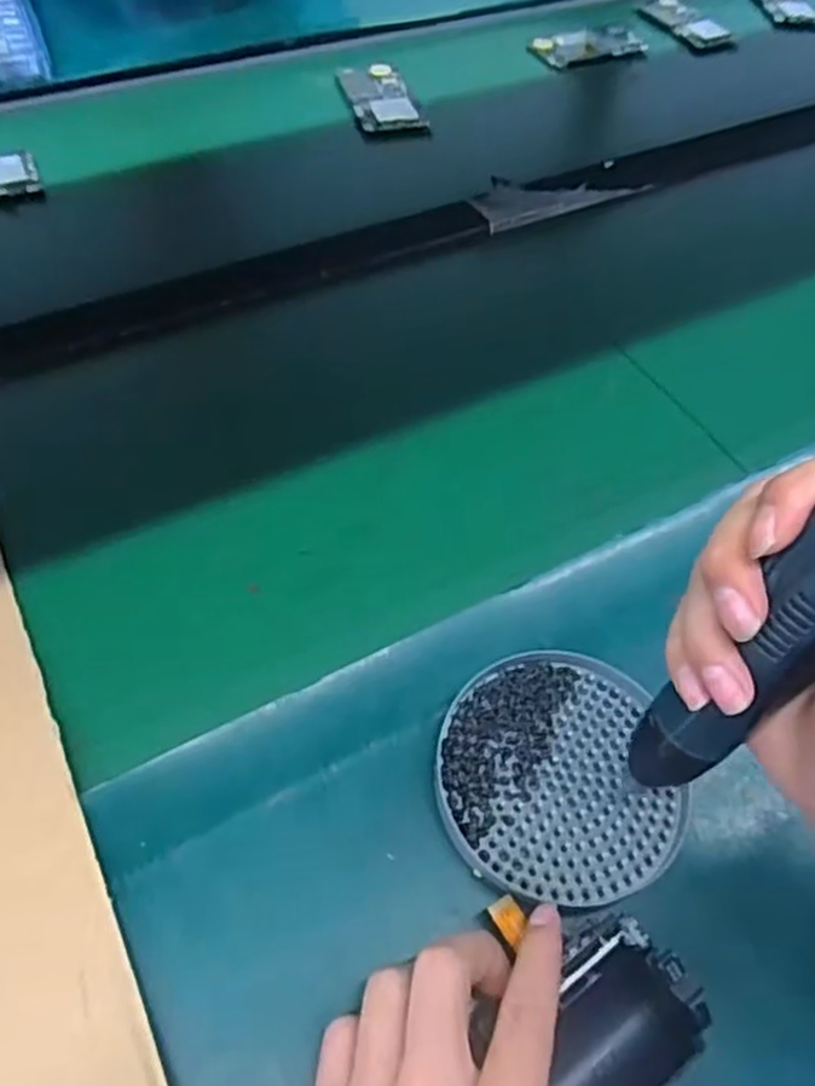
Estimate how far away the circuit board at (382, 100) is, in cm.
75.8
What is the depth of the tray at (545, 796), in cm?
36.8
